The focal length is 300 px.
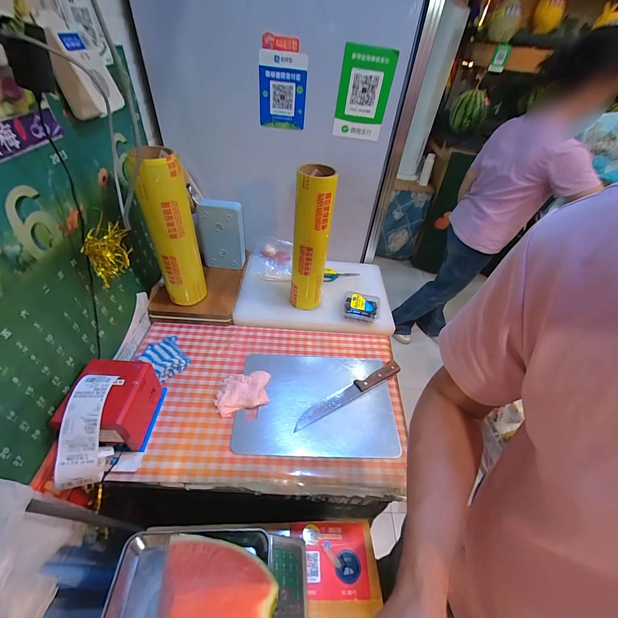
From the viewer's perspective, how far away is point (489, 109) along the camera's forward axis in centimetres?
205.5

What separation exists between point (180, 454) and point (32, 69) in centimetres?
62.5

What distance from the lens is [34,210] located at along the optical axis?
0.461 m

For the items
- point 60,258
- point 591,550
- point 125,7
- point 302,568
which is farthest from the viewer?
point 125,7

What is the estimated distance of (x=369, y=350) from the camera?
0.788 metres

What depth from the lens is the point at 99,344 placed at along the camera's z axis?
611 mm

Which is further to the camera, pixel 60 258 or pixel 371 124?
pixel 371 124

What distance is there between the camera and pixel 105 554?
652 mm

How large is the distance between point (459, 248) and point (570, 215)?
1.344m

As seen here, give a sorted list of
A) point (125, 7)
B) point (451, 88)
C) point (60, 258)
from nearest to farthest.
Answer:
point (60, 258)
point (125, 7)
point (451, 88)

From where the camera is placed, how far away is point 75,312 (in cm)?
55.3

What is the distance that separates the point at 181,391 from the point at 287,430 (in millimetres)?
254

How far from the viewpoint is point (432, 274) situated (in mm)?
2419

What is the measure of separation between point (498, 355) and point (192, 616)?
1.590 ft

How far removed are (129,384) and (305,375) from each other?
365 mm

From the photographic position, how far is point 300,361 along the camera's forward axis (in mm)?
745

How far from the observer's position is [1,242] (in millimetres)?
414

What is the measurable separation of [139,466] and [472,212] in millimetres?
1552

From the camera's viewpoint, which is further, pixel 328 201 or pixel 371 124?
pixel 371 124

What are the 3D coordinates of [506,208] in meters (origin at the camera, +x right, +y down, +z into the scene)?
(0.840, -0.427, 1.263)

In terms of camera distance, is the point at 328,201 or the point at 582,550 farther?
the point at 328,201

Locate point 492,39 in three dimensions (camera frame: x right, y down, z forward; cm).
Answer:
(101.6, -148.9, 164.1)

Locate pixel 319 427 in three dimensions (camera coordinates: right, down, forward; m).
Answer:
(0.023, 0.249, 0.624)
